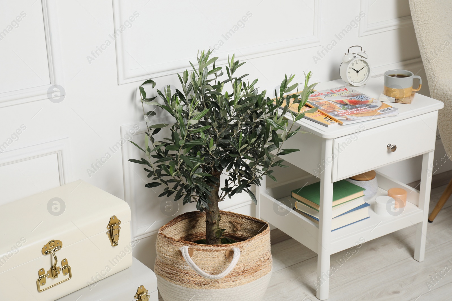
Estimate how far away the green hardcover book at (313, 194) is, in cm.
347.7
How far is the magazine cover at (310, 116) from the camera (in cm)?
331.7
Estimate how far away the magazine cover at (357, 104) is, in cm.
338.1
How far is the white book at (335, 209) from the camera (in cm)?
345.0
